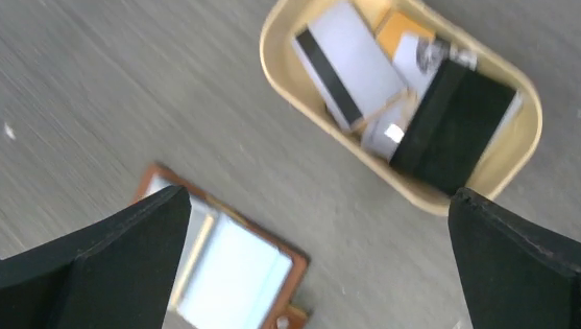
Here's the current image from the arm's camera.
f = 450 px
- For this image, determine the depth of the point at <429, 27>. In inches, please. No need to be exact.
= 12
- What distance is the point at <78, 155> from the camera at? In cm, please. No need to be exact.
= 42
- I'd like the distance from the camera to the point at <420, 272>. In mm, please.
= 329
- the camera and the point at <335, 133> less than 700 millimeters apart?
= Yes
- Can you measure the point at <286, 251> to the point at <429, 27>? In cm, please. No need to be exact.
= 19
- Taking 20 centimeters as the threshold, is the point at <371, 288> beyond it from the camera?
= Yes
